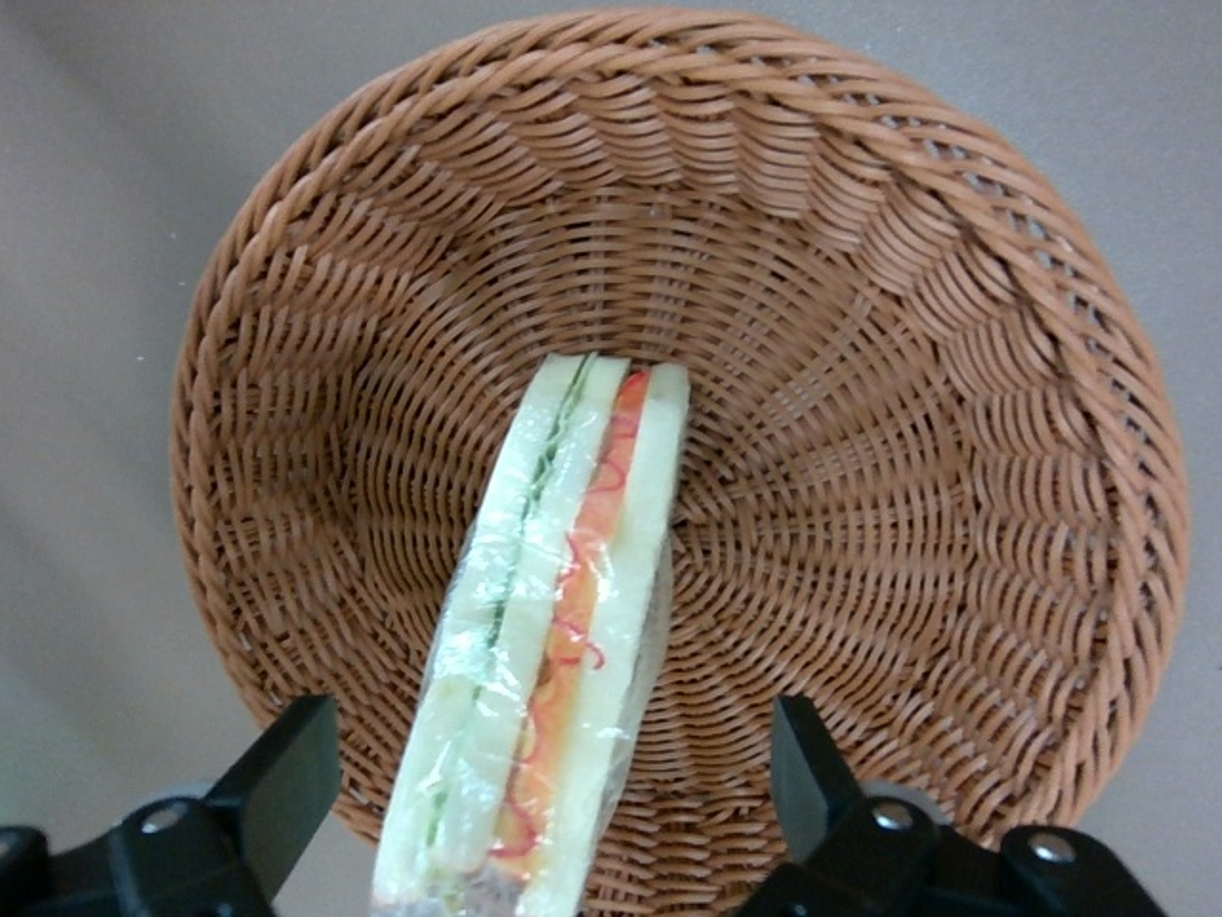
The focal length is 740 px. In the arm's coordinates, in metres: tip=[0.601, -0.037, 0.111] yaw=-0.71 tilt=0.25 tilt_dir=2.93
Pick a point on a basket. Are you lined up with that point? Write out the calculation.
Basket: pixel (930, 514)
Where the gripper would land: (583, 660)
Error right in the picture: about 0.093 m
Error up in the picture: about 0.016 m
Picture right, in the arm's axes = (cos(yaw), sin(yaw)) = (cos(-0.71), sin(-0.71)) = (0.758, -0.652)
Picture up, in the arm's axes = (-sin(yaw), cos(yaw)) = (0.652, 0.758)
Move = error right * picture right + error up * picture up = 0.093 * (0.758, -0.652) + 0.016 * (0.652, 0.758) = (0.081, -0.049) m
Goal = tip + move = (0.601, -0.037) + (0.081, -0.049) = (0.682, -0.086) m
Length of the move = sqrt(0.081^2 + (-0.049)^2) = 0.095 m
Lined up (within 0.02 m)? 0.095 >= 0.02, so no
